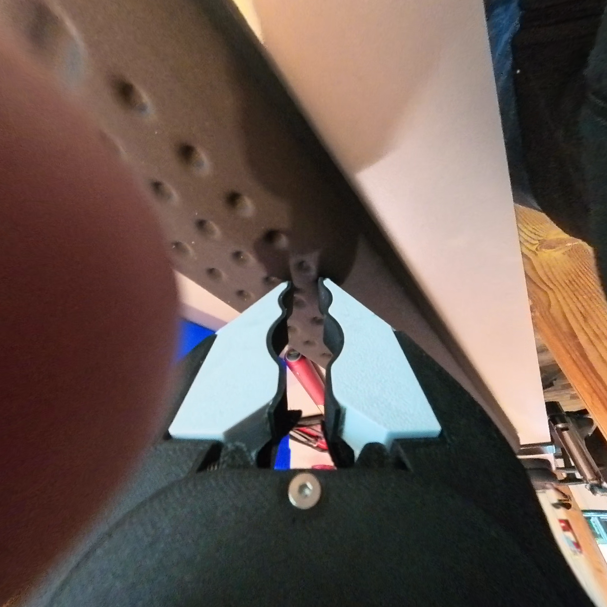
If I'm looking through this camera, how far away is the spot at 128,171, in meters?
In camera coordinates, the spot at 128,171 has a depth of 0.103 m.
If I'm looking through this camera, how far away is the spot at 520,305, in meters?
In camera coordinates, the spot at 520,305 has a depth of 0.183 m.
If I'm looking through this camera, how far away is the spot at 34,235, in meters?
In camera coordinates, the spot at 34,235 has a depth of 0.034 m.
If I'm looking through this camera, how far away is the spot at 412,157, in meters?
In camera coordinates, the spot at 412,157 has a depth of 0.115 m.
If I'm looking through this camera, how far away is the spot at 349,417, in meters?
In camera coordinates, the spot at 349,417 has a depth of 0.067 m.
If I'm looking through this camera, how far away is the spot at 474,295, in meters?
In camera coordinates, the spot at 474,295 has a depth of 0.176 m.
